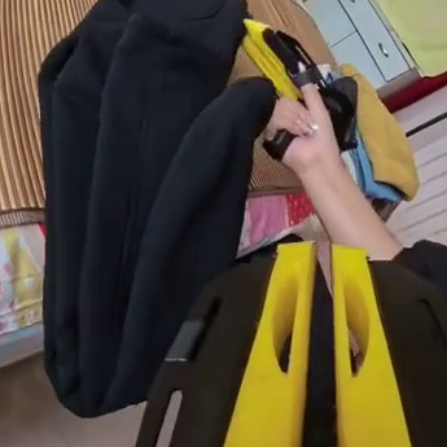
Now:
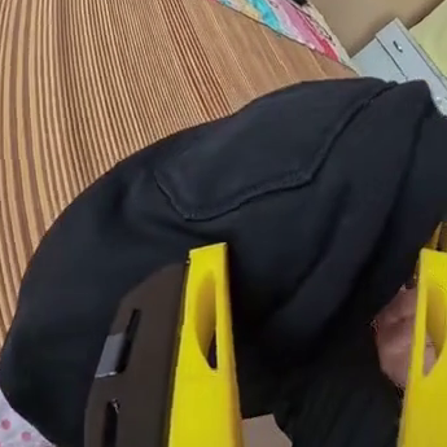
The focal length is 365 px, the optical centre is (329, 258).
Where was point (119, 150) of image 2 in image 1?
[50, 36]
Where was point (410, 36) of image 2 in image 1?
out of view
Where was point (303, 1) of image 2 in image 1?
out of view
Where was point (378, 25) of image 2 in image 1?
out of view
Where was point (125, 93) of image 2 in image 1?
out of view
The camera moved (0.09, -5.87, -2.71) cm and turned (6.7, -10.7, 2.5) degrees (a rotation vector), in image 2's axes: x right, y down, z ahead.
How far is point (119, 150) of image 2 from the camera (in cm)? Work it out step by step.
In image 1: (50, 36)
Lens distortion: too large to triangulate
Depth ≈ 38.6 cm
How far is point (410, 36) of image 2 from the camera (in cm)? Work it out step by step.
In image 1: out of view, so can't triangulate
Depth ≈ 227.1 cm
